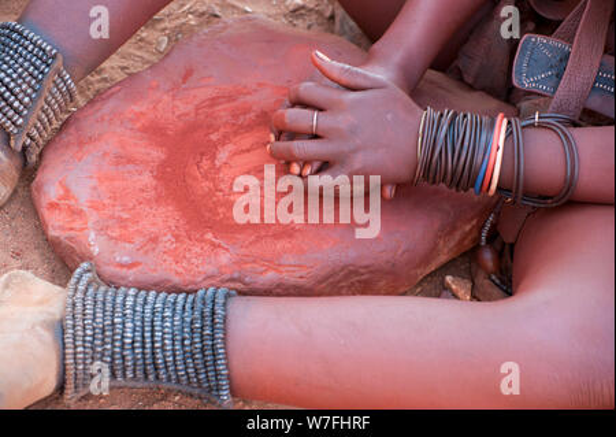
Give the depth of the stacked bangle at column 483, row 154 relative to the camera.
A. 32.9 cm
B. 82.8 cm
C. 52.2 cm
B. 82.8 cm

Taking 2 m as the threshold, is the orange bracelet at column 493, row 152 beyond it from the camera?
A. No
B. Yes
A. No

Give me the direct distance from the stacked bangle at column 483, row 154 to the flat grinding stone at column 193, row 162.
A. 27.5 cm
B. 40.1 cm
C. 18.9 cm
A. 27.5 cm

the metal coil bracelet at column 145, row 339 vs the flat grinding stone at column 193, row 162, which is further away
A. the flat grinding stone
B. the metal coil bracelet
A. the flat grinding stone

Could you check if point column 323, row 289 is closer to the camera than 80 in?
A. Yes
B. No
A. Yes

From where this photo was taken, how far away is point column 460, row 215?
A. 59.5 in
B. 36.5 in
B. 36.5 in

